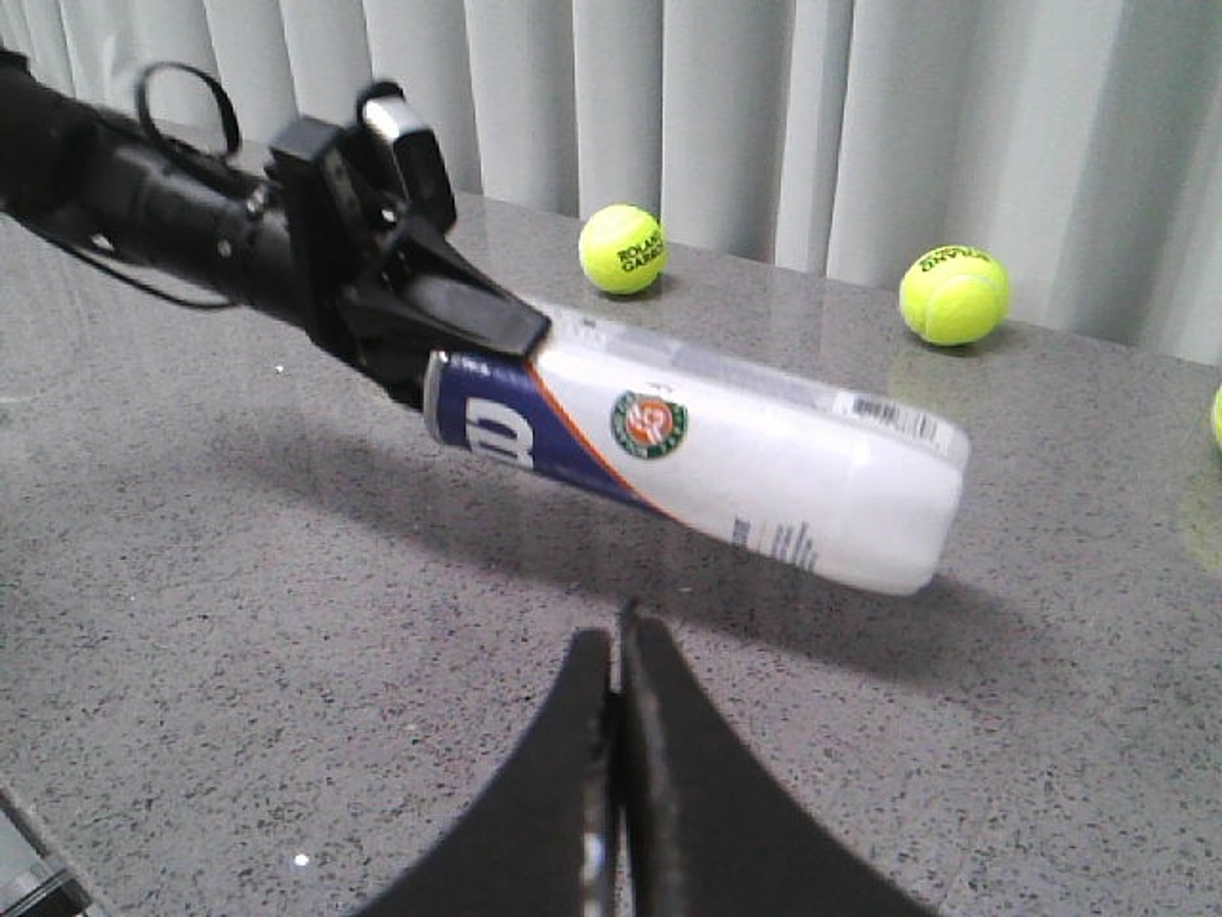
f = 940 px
estimated depth of the Wilson ball seen at (x=621, y=247) - 704 mm
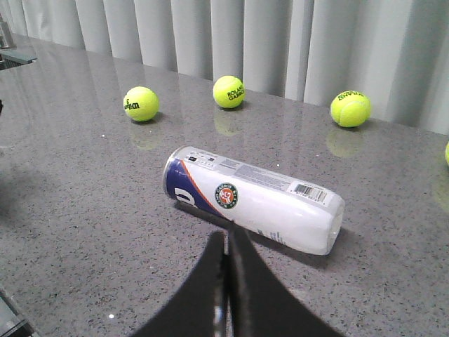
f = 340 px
estimated depth of the can - 355 mm
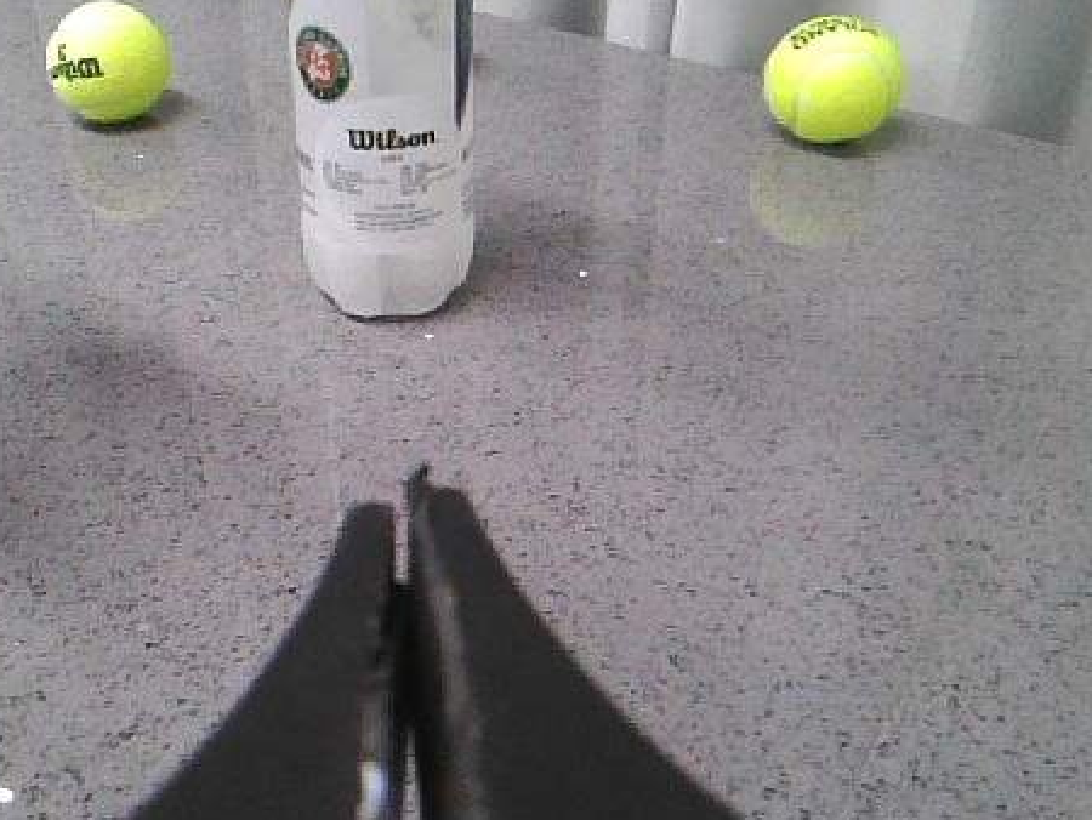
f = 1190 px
estimated depth of the Wilson ball seen at (x=107, y=54) - 654 mm
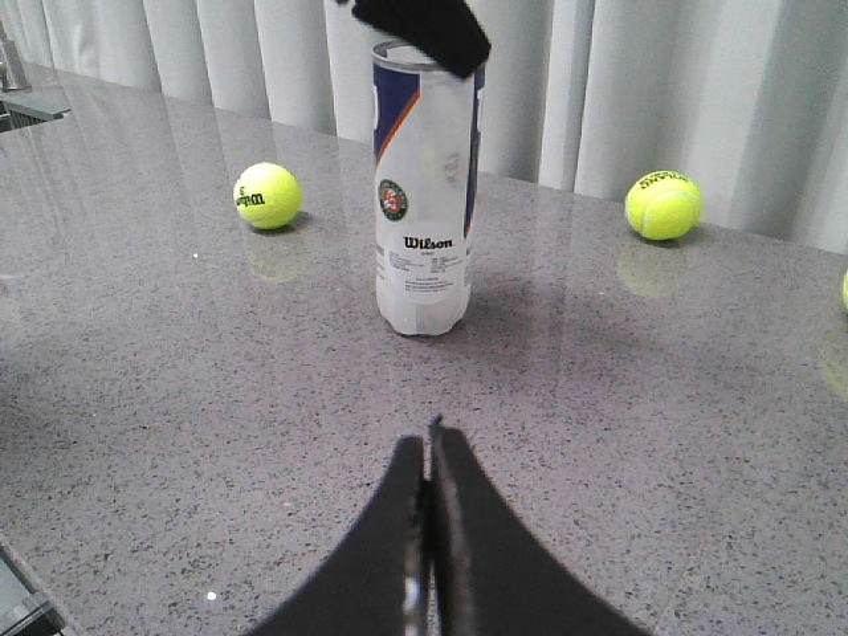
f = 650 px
estimated depth of the Wilson ball seen at (x=266, y=192) - 655 mm
